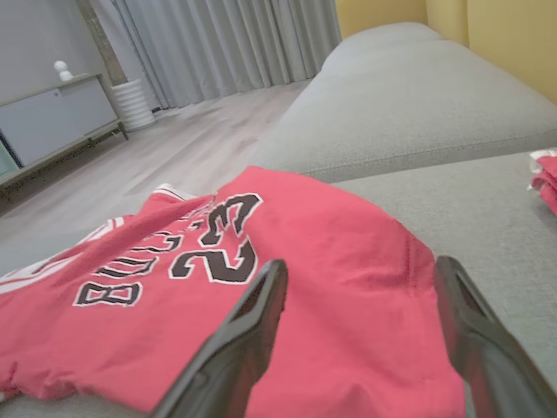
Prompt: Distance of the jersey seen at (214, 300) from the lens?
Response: approximately 26 cm

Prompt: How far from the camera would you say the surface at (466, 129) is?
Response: approximately 51 cm

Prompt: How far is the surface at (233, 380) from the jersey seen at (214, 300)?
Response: approximately 19 cm

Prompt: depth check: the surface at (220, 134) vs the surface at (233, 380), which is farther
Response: the surface at (220, 134)

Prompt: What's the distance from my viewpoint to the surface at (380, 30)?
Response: approximately 216 cm

